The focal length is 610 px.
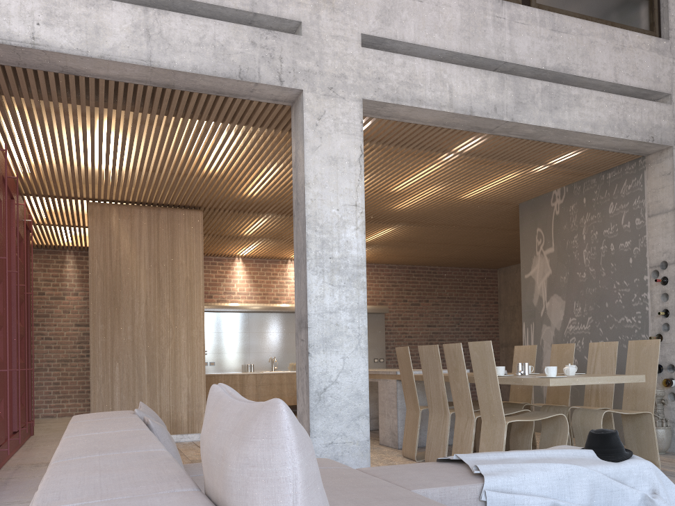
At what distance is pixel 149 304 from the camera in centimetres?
820

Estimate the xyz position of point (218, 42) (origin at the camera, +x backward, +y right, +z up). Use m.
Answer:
(-5.01, -0.92, 1.60)

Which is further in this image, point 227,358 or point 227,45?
point 227,358

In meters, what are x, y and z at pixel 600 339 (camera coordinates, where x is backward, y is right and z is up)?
(-7.34, 3.20, -1.05)

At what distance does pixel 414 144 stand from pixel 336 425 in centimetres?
312

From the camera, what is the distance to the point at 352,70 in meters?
5.41

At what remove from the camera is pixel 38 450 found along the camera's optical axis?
6.72m

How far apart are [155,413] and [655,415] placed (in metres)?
5.37

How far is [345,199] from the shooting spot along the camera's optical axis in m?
5.18

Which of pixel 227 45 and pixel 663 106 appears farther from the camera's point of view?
pixel 663 106

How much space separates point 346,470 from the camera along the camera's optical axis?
3203mm

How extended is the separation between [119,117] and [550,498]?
188 inches

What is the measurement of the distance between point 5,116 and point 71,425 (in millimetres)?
4000

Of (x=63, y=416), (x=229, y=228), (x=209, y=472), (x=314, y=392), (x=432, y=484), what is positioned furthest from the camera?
(x=63, y=416)

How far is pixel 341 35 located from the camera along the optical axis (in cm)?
542

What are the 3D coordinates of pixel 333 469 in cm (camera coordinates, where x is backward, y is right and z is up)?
(-321, -2, -118)

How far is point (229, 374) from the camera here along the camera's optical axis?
37.0 feet

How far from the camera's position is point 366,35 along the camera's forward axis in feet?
18.2

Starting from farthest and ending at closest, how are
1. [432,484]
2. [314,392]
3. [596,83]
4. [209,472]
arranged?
[596,83] > [314,392] > [432,484] > [209,472]

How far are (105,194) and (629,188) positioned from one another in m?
6.39

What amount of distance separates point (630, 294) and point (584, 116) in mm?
2136

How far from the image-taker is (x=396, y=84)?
18.2ft
